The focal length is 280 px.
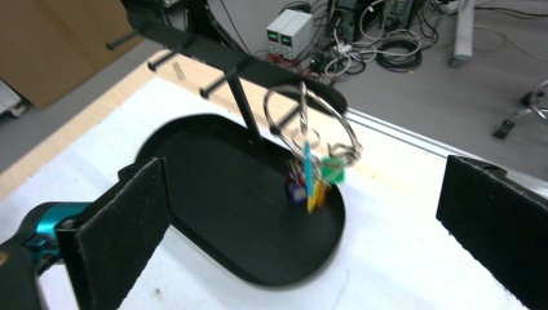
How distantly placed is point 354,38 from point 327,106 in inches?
59.27

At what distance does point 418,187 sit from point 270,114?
0.240 metres

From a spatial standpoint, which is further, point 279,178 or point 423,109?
point 423,109

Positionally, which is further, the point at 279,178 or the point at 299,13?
the point at 299,13

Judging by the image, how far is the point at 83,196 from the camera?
1.318 ft

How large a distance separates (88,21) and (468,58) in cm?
199.3

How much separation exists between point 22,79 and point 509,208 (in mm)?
2012

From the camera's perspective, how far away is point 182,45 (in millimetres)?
244

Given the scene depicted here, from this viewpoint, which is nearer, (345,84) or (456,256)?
(456,256)

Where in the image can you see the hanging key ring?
(310, 129)

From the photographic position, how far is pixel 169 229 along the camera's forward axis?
0.350m

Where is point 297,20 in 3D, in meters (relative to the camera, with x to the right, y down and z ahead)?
(0.127, -0.705, 1.465)

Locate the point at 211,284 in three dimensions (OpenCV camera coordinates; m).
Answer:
(-0.068, 0.143, 0.306)

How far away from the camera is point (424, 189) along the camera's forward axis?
1.146 feet

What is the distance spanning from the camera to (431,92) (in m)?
1.257

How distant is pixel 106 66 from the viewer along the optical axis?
70.01 inches

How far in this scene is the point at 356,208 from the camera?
0.331 metres

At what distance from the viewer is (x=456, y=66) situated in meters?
1.324
